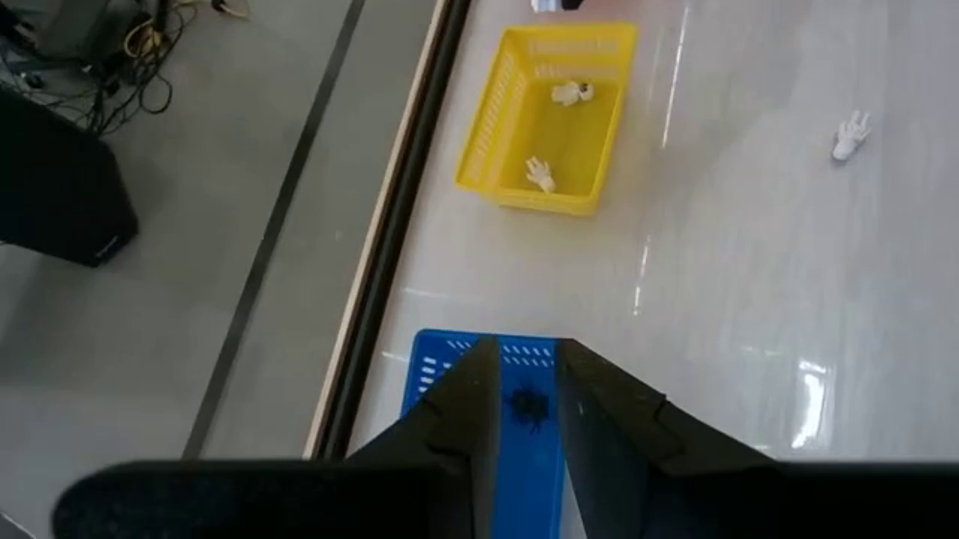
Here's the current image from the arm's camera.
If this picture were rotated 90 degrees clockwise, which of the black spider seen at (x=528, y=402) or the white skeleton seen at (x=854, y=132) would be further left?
the black spider
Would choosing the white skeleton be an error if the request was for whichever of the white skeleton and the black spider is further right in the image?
no
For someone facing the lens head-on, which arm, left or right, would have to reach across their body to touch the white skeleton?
right
